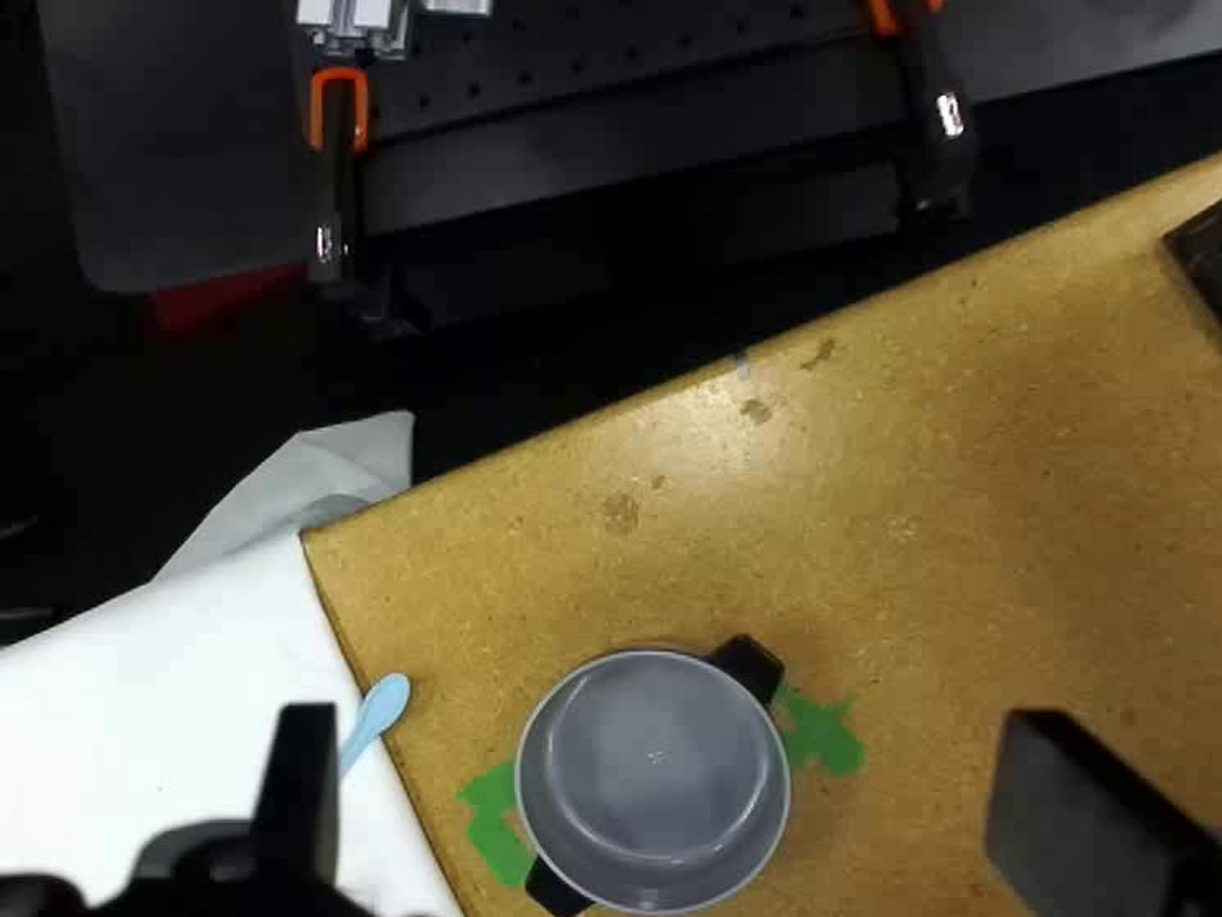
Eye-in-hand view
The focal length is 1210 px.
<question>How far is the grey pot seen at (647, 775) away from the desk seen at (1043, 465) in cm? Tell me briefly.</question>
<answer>About 23.8 centimetres, straight-line.</answer>
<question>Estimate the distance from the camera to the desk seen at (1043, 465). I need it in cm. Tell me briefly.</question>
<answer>56.4 centimetres, roughly.</answer>
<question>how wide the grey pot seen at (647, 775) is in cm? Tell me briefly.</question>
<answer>13.1 centimetres or so.</answer>
